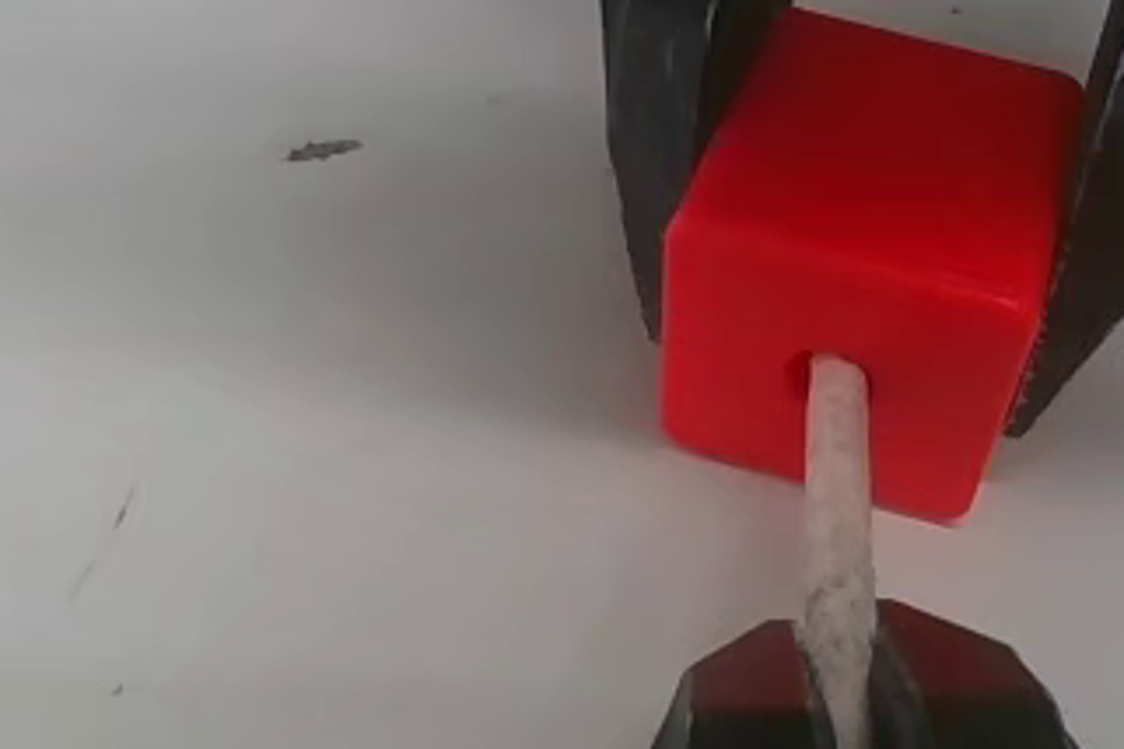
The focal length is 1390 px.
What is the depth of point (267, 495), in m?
0.12
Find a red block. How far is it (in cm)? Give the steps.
Location: (859, 267)
Edges: (677, 212), (1043, 310)
Size in pixels = √((1043 − 677)² + (310 − 212)²) = 379 px
Physical size ≈ 2.8 cm
Depth = focal length × physical size / size in pixels = 1390 × 2.8 / 379 = 10.3 cm
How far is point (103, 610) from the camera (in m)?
0.11
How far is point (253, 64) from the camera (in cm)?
14.9
